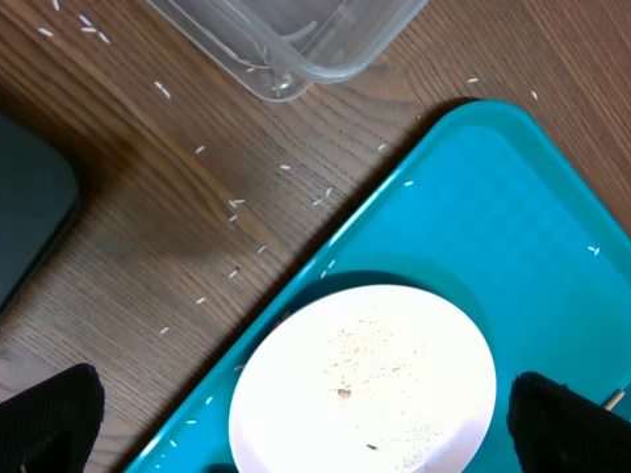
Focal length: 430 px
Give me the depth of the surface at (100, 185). 24.0 cm
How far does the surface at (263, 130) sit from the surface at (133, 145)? 7.4 cm
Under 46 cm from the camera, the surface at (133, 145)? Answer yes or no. Yes
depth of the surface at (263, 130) 25.2 cm
